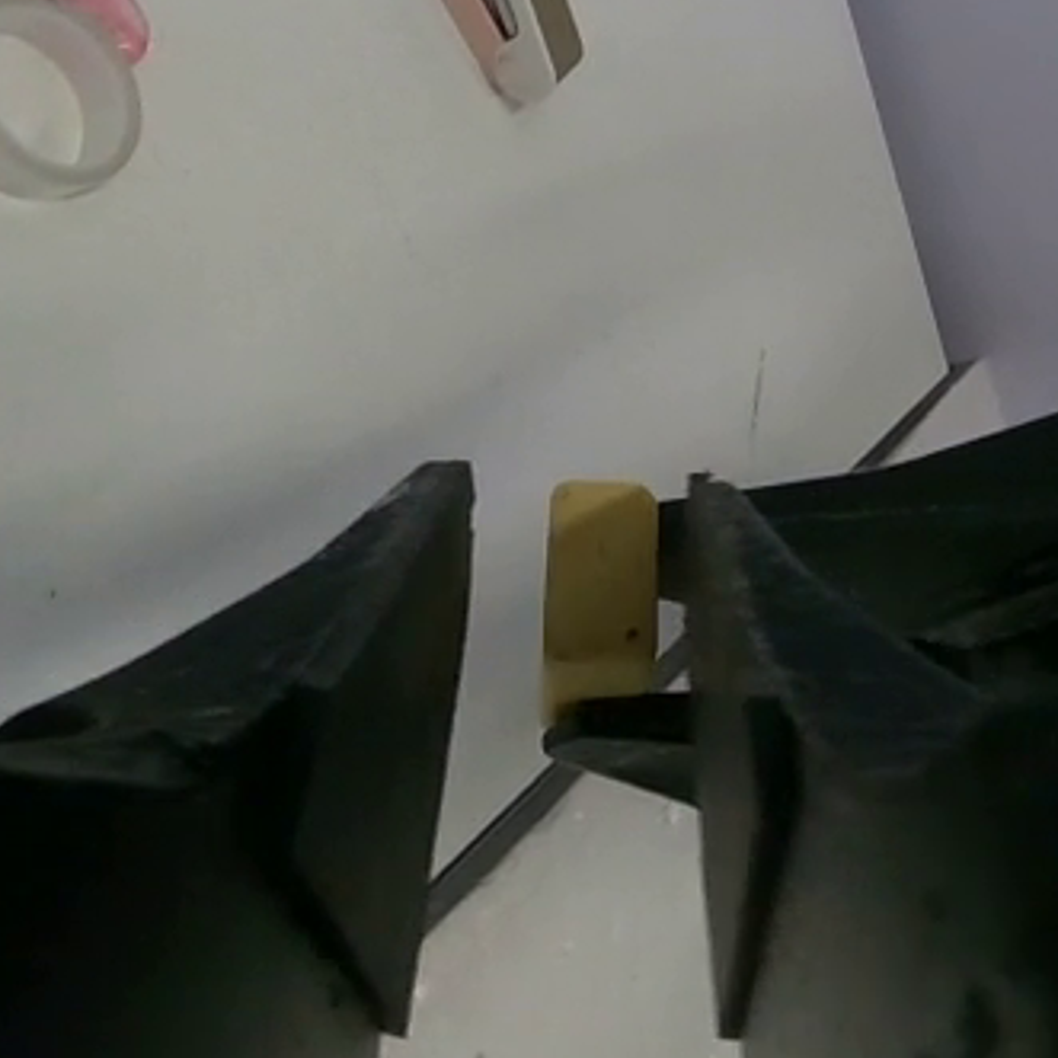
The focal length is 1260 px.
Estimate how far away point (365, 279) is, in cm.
42.0
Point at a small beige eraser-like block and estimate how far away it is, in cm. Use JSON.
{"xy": [602, 522], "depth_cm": 15.0}
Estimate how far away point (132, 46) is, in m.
0.353
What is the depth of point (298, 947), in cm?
7.4
